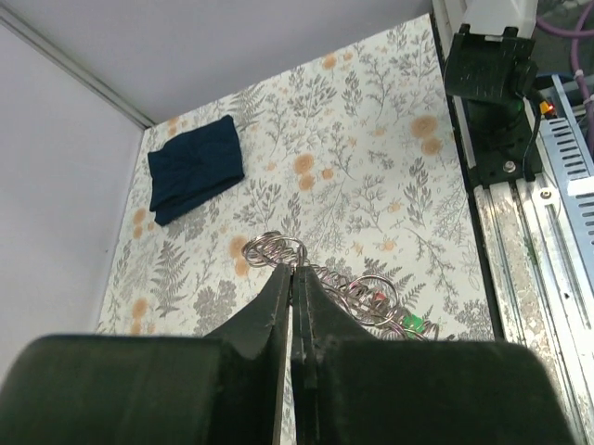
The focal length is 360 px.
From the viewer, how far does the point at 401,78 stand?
0.597m

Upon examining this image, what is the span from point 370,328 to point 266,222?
0.251 meters

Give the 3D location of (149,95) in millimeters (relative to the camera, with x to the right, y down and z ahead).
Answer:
(-365, -322, 875)

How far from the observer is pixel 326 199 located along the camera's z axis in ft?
1.885

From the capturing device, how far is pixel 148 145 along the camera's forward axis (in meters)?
0.890

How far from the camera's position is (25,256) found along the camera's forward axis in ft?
2.123

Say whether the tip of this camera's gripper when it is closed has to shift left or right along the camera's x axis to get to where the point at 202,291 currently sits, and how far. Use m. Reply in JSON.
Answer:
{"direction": "left", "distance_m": 0.163}

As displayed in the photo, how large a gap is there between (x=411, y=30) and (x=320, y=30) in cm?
18.6

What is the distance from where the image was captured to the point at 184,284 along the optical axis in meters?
0.649

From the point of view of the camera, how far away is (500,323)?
40.1cm

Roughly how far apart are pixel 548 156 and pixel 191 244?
22.71 inches

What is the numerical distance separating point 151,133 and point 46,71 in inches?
9.43

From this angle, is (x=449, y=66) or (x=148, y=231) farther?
(x=148, y=231)

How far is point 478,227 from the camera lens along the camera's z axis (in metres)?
0.459

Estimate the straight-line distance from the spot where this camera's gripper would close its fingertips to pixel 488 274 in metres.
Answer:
0.365

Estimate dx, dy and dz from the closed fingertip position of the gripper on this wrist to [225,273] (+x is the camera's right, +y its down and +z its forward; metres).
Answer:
(-0.121, 0.059, 0.464)

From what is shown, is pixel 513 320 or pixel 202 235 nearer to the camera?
pixel 513 320

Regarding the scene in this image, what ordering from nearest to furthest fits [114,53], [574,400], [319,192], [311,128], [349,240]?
[574,400]
[349,240]
[319,192]
[311,128]
[114,53]

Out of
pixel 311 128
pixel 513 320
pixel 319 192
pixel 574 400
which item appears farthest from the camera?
pixel 311 128

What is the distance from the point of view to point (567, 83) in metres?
0.469

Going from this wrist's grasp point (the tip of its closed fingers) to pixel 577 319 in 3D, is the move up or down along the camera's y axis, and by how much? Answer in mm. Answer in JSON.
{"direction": "down", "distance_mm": 77}

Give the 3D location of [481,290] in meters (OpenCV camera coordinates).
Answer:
(0.214, 0.074, 0.421)

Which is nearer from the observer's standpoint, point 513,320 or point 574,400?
point 574,400

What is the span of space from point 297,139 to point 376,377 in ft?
2.124

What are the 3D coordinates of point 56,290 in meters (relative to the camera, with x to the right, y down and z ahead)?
(-0.466, 0.121, 0.683)

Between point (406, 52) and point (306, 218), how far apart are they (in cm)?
33.6

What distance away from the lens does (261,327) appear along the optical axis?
82 mm
